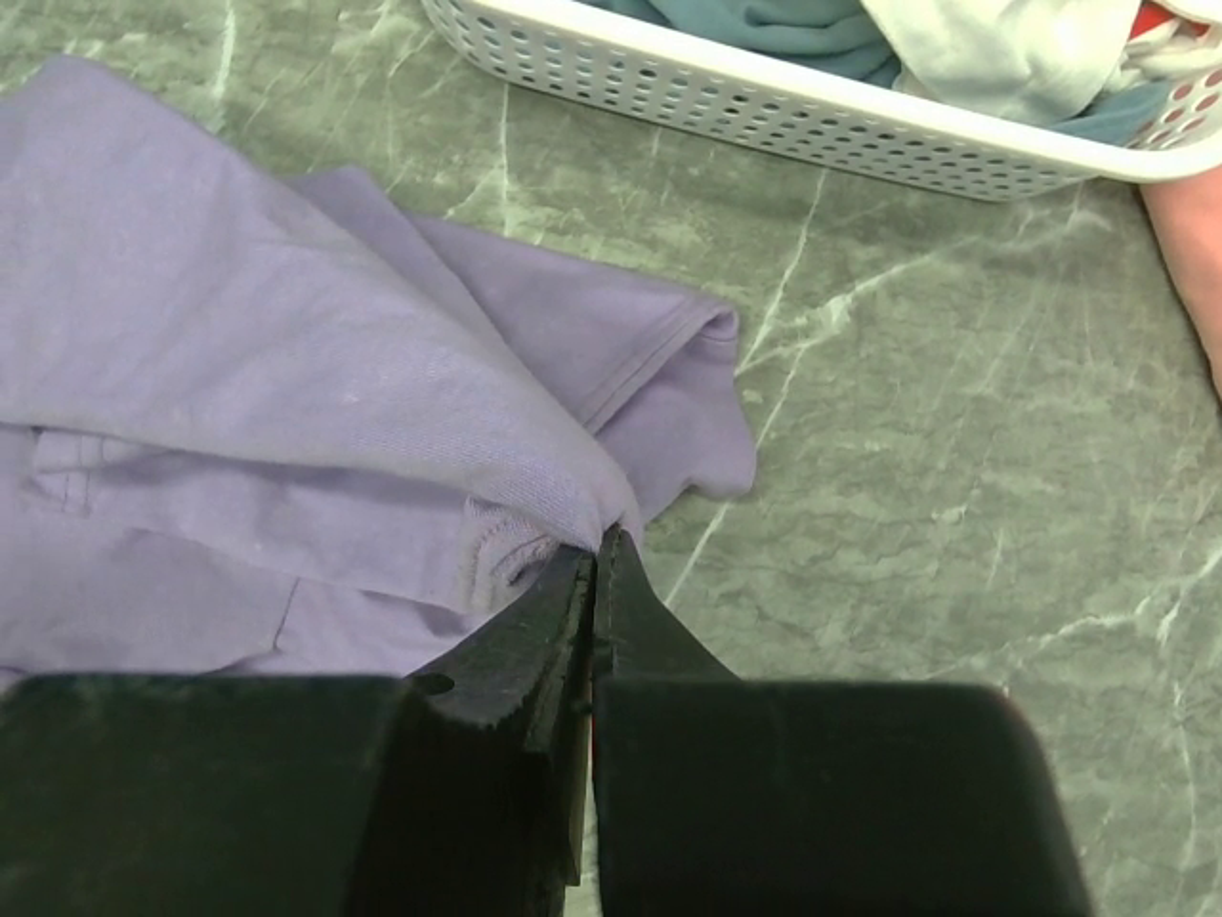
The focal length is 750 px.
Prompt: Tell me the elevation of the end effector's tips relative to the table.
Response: 15.4 cm

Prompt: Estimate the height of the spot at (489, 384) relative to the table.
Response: 11.2 cm

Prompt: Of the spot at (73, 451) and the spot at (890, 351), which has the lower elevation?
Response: the spot at (890, 351)

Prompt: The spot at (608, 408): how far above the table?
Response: 1.8 cm

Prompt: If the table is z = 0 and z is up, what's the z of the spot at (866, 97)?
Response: 8.7 cm

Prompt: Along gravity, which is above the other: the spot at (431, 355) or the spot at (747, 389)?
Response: the spot at (431, 355)

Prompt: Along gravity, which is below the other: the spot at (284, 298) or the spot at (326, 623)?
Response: the spot at (326, 623)

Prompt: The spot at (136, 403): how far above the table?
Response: 5.5 cm

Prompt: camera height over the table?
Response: 30.3 cm

